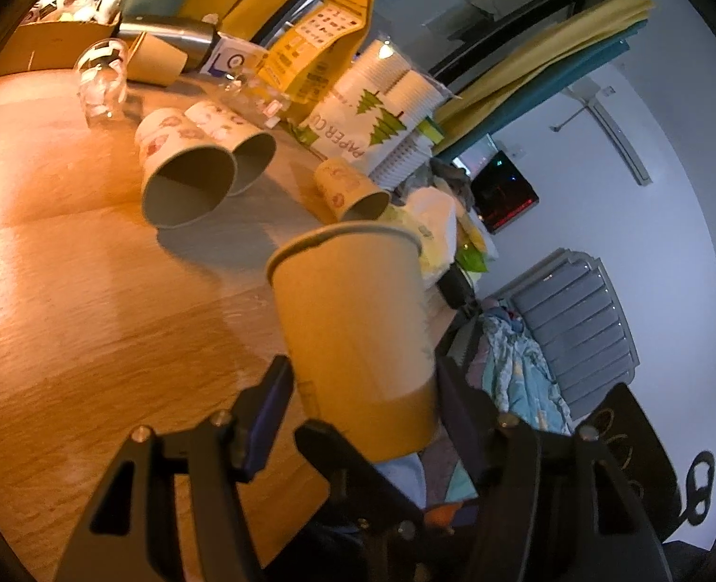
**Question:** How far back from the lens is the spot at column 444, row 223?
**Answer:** 37.8 cm

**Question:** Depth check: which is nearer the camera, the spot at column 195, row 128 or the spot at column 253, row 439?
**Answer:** the spot at column 253, row 439

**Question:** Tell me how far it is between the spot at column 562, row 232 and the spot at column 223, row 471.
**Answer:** 260.8 cm

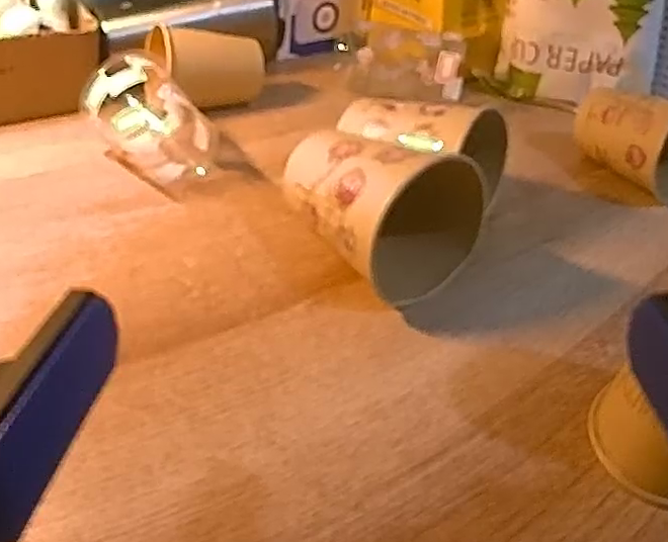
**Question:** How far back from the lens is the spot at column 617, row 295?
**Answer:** 30.3 cm

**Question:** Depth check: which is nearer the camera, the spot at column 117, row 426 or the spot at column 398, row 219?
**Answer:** the spot at column 117, row 426

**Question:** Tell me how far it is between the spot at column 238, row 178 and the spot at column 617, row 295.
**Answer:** 23.4 cm

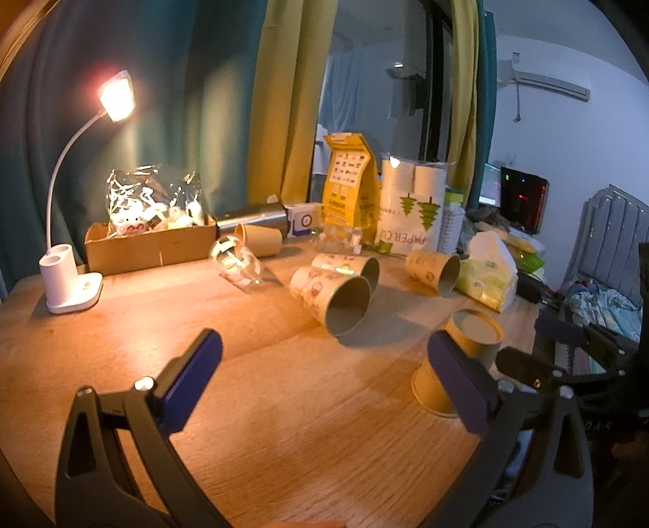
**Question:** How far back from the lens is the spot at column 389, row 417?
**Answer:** 18.1 cm

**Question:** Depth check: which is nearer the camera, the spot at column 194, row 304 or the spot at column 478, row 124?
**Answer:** the spot at column 194, row 304

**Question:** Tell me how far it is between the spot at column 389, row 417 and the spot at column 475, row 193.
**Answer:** 148.4 cm

